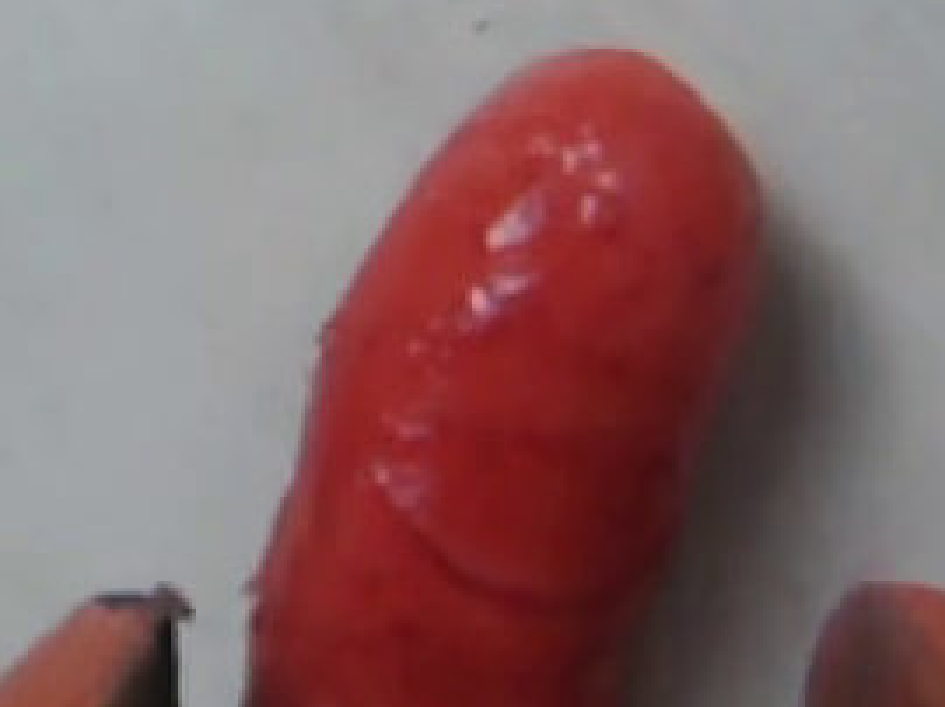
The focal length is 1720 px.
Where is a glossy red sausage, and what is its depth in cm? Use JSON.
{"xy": [526, 344], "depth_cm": 10.5}
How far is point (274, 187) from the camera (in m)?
0.134
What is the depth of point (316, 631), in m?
0.111
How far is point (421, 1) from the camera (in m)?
0.130
